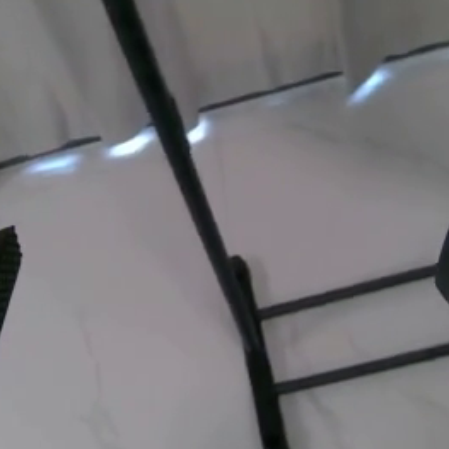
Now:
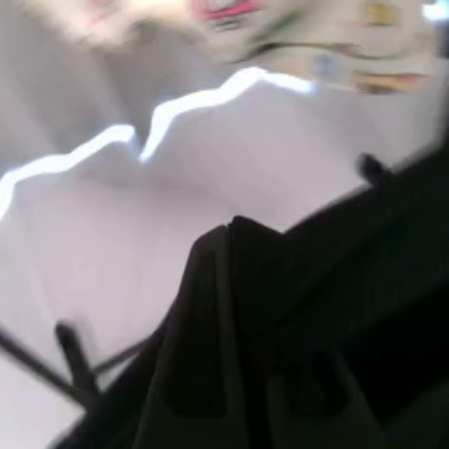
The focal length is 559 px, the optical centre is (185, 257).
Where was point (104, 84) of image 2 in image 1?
[338, 24]
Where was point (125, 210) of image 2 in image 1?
[327, 160]
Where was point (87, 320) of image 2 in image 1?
[262, 259]
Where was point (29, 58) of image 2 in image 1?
out of view
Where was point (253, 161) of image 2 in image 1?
out of view
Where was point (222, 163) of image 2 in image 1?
out of view
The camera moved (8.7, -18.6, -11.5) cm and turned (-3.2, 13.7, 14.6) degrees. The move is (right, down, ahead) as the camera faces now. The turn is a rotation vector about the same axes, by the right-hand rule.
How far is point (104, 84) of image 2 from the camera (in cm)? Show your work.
Match in image 1: (338, 24)
Lens distortion: small
With the camera's turn undone = (338, 24) rotated by (3.2, -13.7, -14.6) degrees = (137, -22)
Parallax in y = -22 - 84 = -106 px
Pixels from centre = -22 - 257 = -279 px
Depth = (focal length * move down - pixels from centre * move ahead) / parallax = (559 * (-18.6) - (-279) * (-11.5)) / (-106) = (-10397.4 - 3208.5) / (-106) = -13605.9 / (-106) = 128.4 cm
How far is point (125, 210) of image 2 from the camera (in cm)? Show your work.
Match in image 1: (327, 160)
Lens distortion: small
With the camera's turn undone = (327, 160) rotated by (3.2, -13.7, -14.6) degrees = (160, 115)
Parallax in y = 115 - 210 = -95 px
Pixels from centre = 115 - 257 = -142 px
Depth = (focal length * move down - pixels from centre * move ahead) / parallax = (559 * (-18.6) - (-142) * (-11.5)) / (-95) = (-10397.4 - 1633) / (-95) = -12030.4 / (-95) = 126.6 cm
